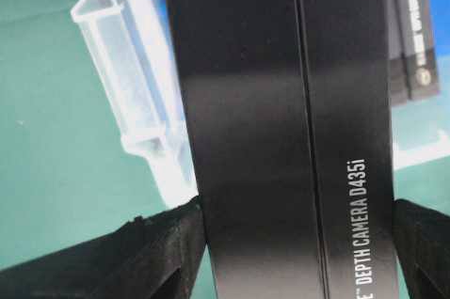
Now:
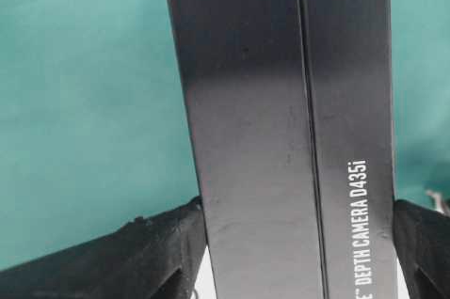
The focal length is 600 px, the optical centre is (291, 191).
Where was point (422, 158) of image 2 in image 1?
out of view
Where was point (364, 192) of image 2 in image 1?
moved
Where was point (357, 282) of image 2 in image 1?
moved
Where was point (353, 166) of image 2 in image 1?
moved
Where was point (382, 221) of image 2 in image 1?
moved
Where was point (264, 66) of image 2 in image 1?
moved
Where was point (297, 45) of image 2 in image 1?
moved
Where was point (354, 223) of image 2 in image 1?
moved
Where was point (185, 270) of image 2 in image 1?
on the gripper
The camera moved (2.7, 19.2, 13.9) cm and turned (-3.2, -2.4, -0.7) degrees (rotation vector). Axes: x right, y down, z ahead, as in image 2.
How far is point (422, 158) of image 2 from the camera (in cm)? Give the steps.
Match in image 1: out of view, so can't triangulate
Estimated depth ~ 50.8 cm
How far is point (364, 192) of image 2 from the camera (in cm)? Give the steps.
Match in image 1: it moved, so can't triangulate
Estimated depth ~ 15.8 cm
